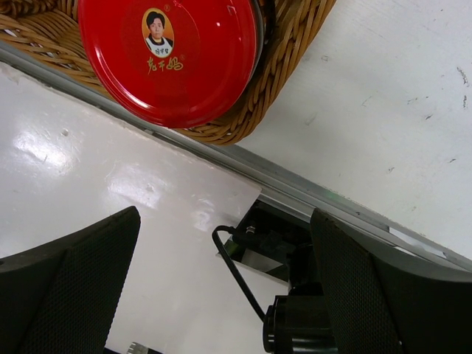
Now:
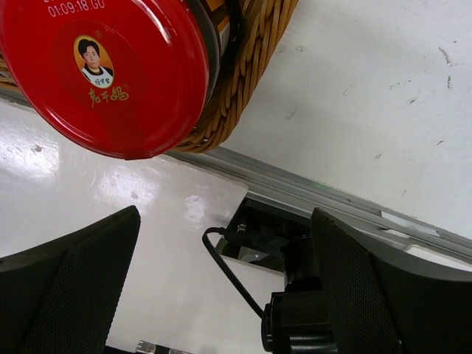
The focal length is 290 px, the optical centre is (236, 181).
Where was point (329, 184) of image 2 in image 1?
[340, 193]
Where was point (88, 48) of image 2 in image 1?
[155, 20]
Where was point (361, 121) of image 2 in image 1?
[377, 133]
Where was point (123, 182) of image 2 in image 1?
[140, 174]
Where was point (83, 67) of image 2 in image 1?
[147, 37]
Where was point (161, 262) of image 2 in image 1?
[166, 260]
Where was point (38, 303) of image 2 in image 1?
on the gripper
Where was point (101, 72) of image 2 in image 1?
[162, 42]
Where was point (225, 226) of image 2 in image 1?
[234, 226]
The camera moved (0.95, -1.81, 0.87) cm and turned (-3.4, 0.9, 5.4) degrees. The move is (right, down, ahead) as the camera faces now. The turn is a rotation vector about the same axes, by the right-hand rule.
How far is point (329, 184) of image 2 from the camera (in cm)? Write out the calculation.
Match in image 1: (340, 193)
Lens distortion: small
Without the rotation = (340, 193) rotated by (3.4, -0.9, -5.4) degrees = (335, 166)
Parallax in y = 166 - 184 = -18 px
Pixels from centre = 166 - 181 = -15 px
Depth = (focal length × move down - pixels from centre × move ahead) / parallax = (290 × (-1.81) - (-15) × 0.87) / (-18) = (-524.9 - (-13.05)) / (-18) = -511.85 / (-18) = 28.4 cm
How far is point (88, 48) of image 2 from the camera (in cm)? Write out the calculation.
Match in image 1: (155, 20)
Lens distortion: small
Without the rotation = (155, 20) rotated by (3.4, -0.9, -5.4) degrees = (131, 5)
Parallax in x = 131 - 88 = 43 px
Pixels from centre = 131 - 236 = -105 px
Depth = (focal length × move right - pixels from centre × move ahead) / parallax = (290 × 0.95 - (-105) × 0.87) / 43 = (275.5 - (-91.35)) / 43 = 366.85 / 43 = 8.5 cm
